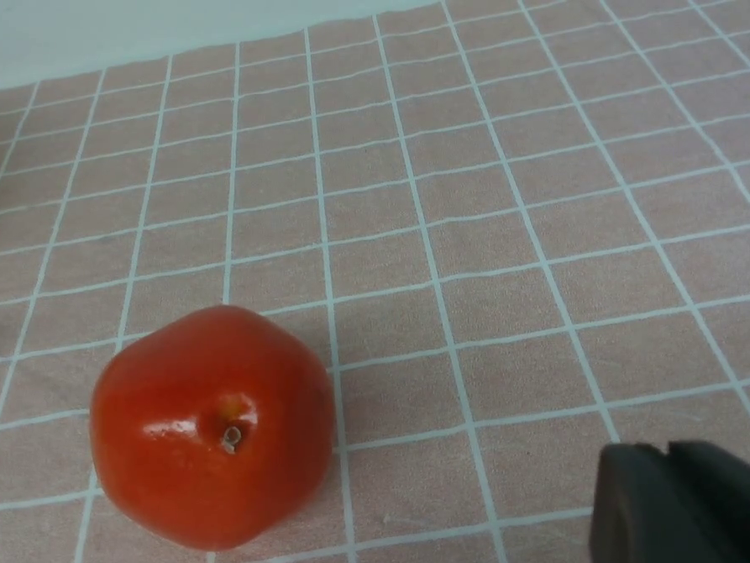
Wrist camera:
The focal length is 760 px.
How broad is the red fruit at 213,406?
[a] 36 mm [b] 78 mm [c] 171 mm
[b] 78 mm

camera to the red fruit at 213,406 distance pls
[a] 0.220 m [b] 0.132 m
[a] 0.220 m

